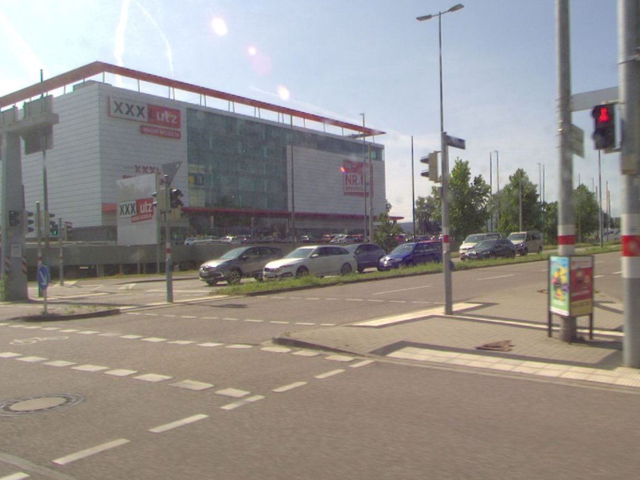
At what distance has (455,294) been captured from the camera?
1571cm

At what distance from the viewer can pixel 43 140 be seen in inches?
842

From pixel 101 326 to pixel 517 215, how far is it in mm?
70707

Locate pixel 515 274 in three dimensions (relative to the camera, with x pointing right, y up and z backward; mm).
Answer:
(8493, -1409, -24081)

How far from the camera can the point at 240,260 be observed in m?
25.5

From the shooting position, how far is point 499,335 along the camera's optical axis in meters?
8.99

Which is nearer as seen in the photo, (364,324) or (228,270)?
(364,324)

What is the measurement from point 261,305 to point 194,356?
681 cm

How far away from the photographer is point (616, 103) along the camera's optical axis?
6.74 meters

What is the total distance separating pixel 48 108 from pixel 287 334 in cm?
1606

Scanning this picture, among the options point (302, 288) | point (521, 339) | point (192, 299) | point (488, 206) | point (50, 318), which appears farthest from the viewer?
point (488, 206)

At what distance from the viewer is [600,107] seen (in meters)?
6.89

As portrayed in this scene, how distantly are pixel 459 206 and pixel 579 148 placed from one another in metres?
57.6

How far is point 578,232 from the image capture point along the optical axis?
8156 millimetres

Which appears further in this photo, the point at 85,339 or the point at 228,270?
the point at 228,270

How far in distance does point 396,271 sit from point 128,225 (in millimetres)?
22268

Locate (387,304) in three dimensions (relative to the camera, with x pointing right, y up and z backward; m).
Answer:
(1.70, -1.52, -14.15)

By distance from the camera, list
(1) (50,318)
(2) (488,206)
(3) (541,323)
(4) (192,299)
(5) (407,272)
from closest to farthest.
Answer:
(3) (541,323), (1) (50,318), (4) (192,299), (5) (407,272), (2) (488,206)

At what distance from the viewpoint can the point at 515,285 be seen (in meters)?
18.1

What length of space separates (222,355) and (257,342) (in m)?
1.18

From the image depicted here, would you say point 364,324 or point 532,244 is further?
point 532,244

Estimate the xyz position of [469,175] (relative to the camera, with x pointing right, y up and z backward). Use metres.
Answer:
(17.26, 7.16, -64.61)

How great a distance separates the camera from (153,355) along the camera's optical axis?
8.51 m
